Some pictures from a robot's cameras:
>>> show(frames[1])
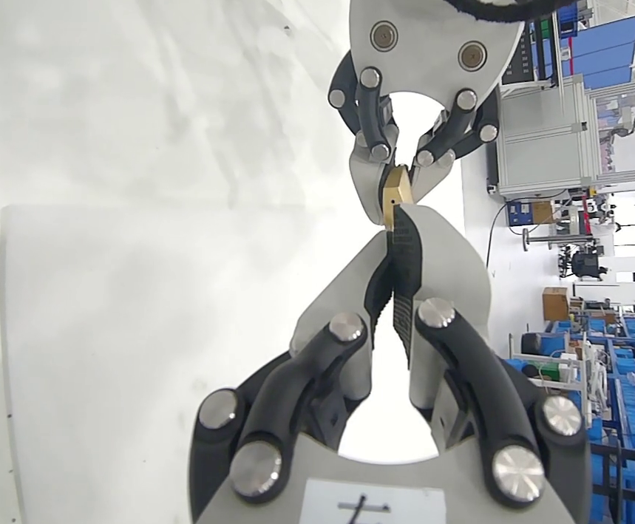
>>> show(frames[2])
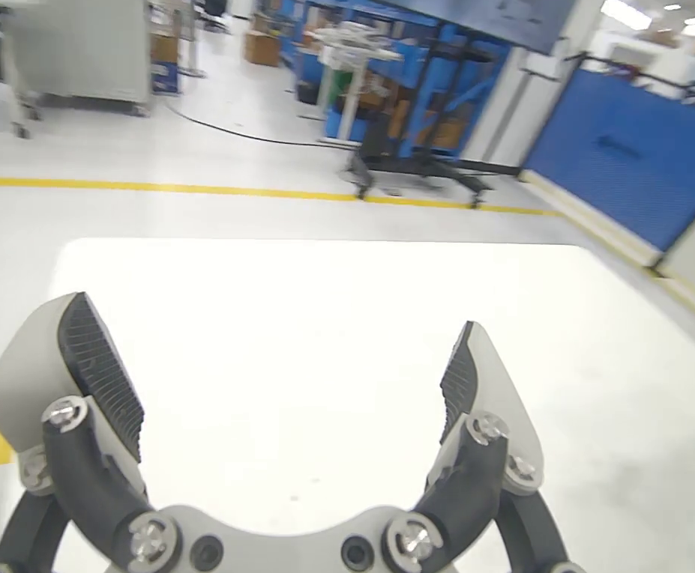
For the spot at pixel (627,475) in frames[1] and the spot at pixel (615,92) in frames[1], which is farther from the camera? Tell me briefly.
the spot at pixel (615,92) in frames[1]

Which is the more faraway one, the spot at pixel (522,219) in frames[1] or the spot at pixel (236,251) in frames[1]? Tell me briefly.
Looks like the spot at pixel (522,219) in frames[1].

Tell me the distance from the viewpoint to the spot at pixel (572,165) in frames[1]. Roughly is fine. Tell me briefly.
The camera is 260 cm from the spot at pixel (572,165) in frames[1].

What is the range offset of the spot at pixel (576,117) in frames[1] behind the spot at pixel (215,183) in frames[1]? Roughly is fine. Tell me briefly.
It's 233 cm deeper.

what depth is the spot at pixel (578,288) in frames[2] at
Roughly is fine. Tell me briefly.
Looks like 71 cm.

